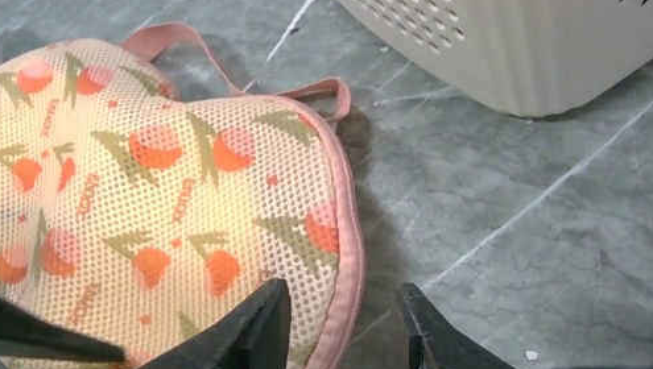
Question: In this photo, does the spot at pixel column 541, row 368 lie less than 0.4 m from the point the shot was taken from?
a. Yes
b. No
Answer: a

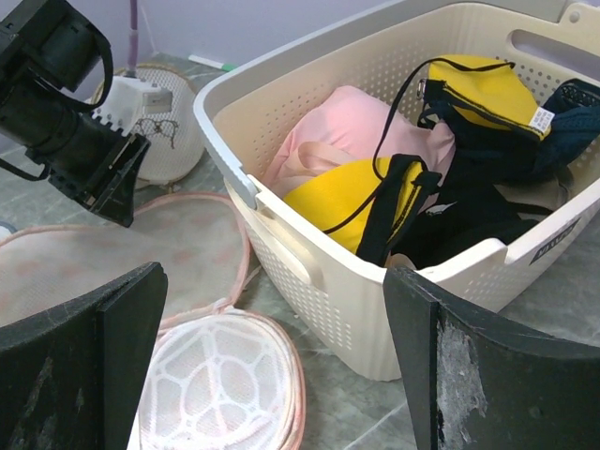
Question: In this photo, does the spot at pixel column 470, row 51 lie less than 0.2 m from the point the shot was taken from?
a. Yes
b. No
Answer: b

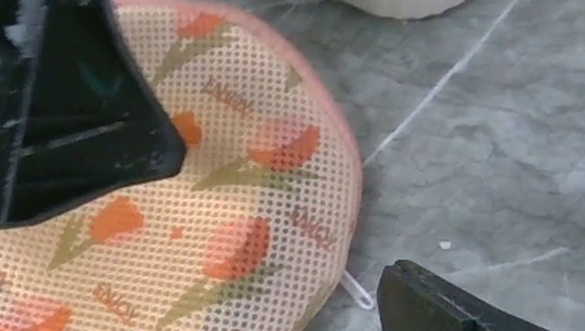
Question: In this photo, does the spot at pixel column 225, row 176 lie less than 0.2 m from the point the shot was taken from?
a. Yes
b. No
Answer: b

